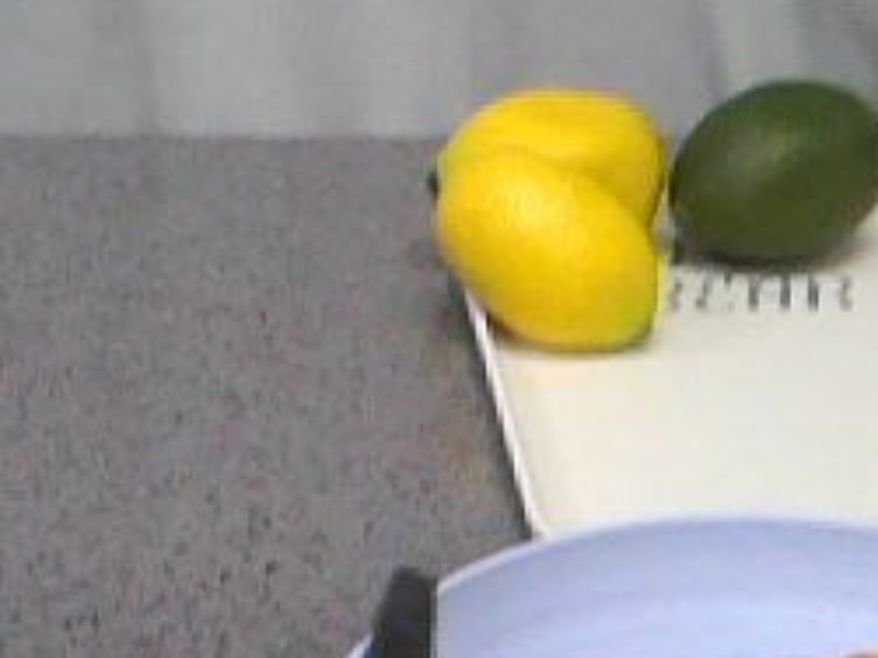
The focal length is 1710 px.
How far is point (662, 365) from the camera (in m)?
0.562
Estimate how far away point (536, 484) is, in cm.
49.4
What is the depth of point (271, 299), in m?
0.603
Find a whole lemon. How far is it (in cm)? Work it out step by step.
Location: (540, 243)
Edges: (448, 172), (647, 332)
Size in the image = √((647 - 448)² + (332 - 172)²) = 255 px
True size ≈ 8.4 cm
Distance from the camera = focal length · true size / size in the image = 1710 · 8.4 / 255 = 56.3 cm
